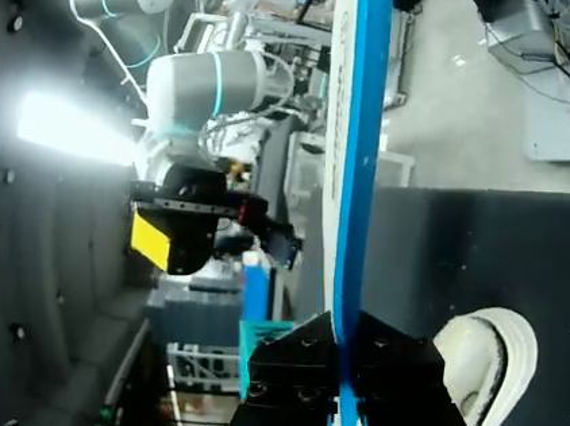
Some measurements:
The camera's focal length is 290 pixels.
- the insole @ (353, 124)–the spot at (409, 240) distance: 28.3 centimeters
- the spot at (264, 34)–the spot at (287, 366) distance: 224.9 centimeters
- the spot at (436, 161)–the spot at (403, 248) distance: 113.3 centimeters
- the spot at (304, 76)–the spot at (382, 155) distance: 230.1 centimeters
